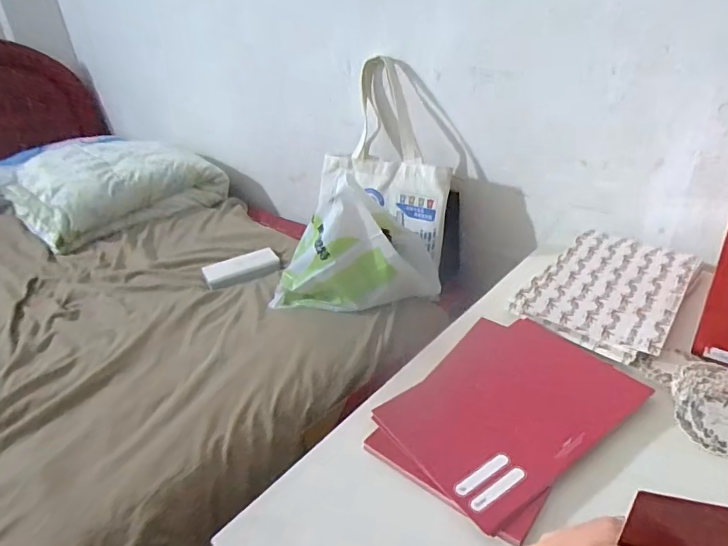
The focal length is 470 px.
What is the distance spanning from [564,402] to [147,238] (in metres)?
1.13

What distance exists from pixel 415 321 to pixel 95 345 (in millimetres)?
606

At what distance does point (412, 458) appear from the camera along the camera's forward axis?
0.47 meters

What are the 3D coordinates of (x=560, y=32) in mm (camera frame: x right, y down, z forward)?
(322, -396, 768)

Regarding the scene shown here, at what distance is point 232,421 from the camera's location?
699 mm

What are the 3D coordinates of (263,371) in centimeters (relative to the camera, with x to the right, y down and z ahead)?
(-16.8, 16.5, 78.4)

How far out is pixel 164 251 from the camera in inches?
48.03

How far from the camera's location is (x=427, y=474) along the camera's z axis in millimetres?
448

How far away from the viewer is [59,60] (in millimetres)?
1836

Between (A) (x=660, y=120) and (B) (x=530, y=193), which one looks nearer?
(A) (x=660, y=120)

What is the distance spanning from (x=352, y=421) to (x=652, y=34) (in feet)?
2.31

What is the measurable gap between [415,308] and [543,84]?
1.518 ft

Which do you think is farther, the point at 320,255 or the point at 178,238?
the point at 178,238

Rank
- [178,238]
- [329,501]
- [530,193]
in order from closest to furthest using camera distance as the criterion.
1. [329,501]
2. [530,193]
3. [178,238]

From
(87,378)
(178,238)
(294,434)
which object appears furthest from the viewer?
(178,238)

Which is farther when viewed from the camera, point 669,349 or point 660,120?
point 660,120

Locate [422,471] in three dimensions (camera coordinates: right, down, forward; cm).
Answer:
(5.7, 19.3, 45.1)

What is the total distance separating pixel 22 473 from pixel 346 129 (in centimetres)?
131.3

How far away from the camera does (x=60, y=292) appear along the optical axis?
1073 mm

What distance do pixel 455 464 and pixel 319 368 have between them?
0.37 meters

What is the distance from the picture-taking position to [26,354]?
864 mm

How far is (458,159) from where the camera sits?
98.6cm

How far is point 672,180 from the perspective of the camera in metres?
0.74
